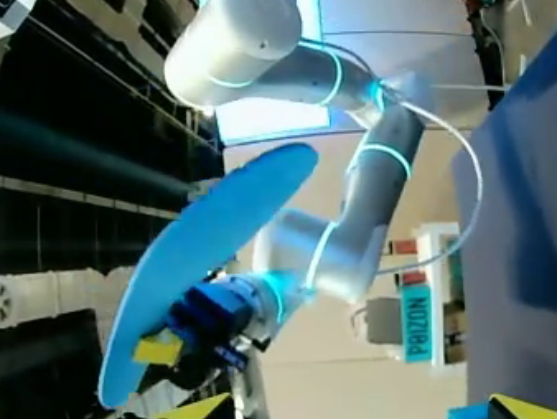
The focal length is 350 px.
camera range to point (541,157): 17.3 inches
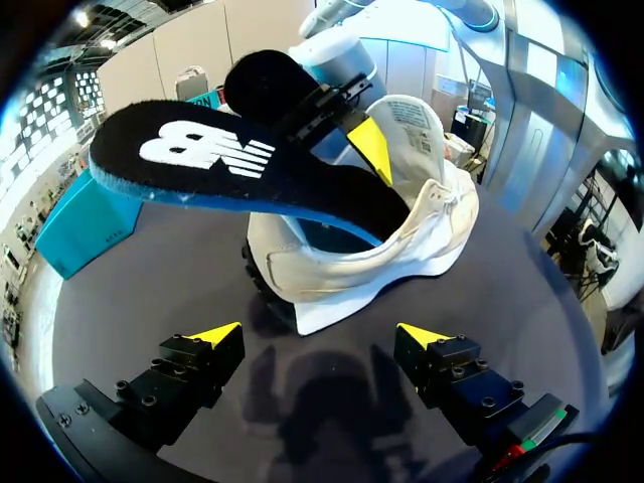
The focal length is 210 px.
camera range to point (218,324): 7.3 inches
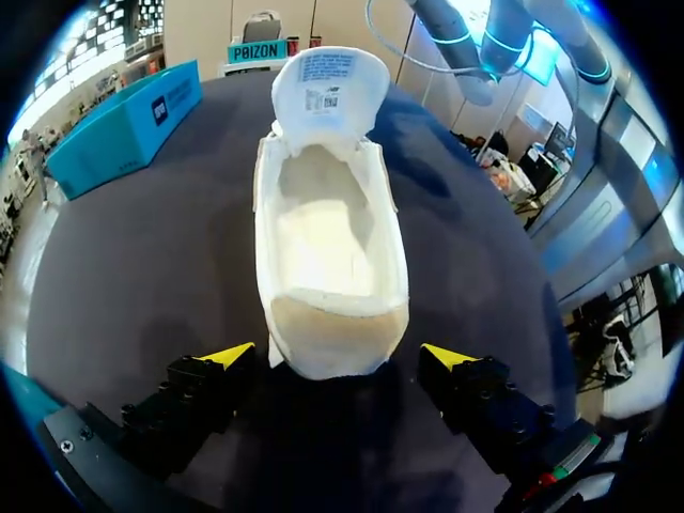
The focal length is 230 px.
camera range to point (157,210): 8.7 inches
